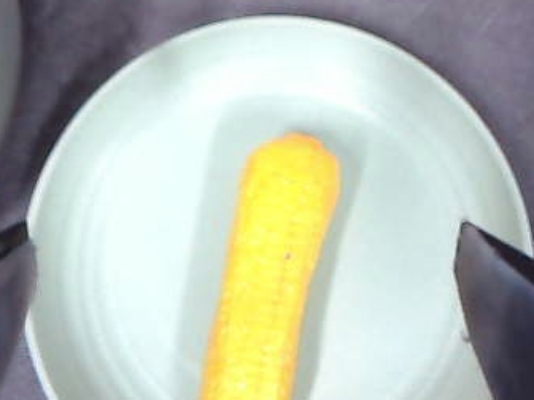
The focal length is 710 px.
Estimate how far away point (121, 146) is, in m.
0.315
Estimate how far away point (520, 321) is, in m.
0.108
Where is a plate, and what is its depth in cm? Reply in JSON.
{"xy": [124, 202], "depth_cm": 31.4}
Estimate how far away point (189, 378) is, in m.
0.295
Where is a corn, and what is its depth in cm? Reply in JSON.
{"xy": [266, 313], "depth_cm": 26.3}
